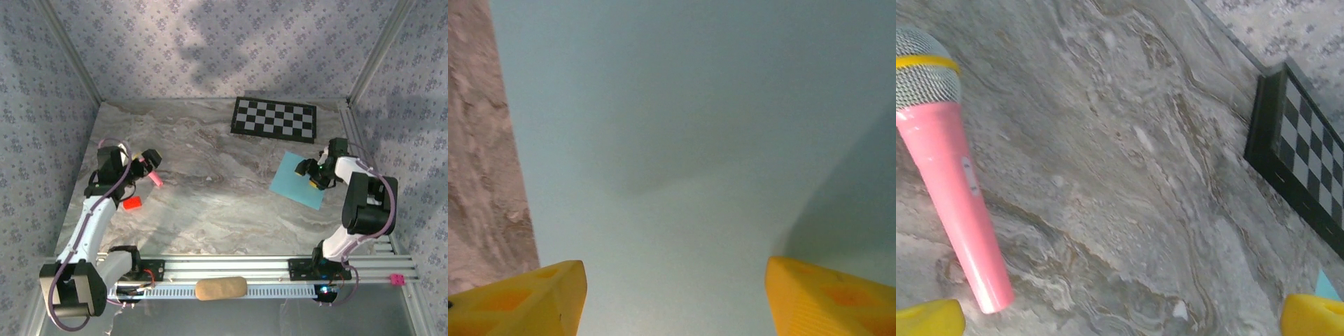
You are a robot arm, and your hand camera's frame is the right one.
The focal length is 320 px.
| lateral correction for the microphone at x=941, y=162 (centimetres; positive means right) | -10.4 |
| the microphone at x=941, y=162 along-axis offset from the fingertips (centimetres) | 10.5 |
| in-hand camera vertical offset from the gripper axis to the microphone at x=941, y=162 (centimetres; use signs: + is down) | -0.9 |
